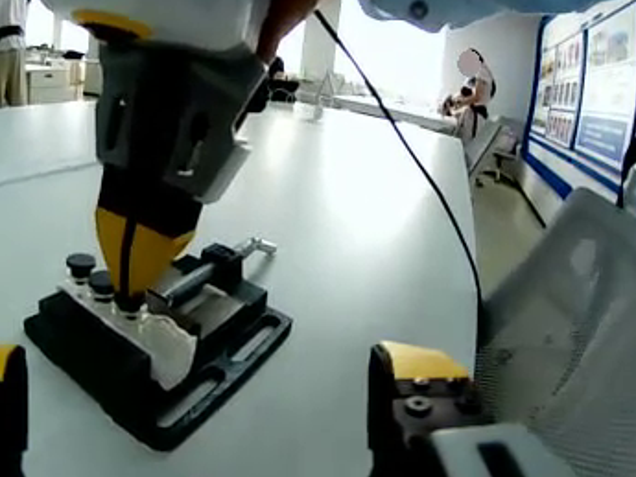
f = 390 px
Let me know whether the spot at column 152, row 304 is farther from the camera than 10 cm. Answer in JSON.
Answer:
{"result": true}
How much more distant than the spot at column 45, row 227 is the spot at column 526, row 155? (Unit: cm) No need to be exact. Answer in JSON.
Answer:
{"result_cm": 407}
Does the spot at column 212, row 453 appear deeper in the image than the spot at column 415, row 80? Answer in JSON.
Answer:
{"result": false}
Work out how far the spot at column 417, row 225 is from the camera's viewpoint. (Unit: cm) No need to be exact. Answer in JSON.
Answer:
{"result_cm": 57}
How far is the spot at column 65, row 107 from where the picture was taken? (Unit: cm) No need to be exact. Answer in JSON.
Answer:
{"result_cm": 92}
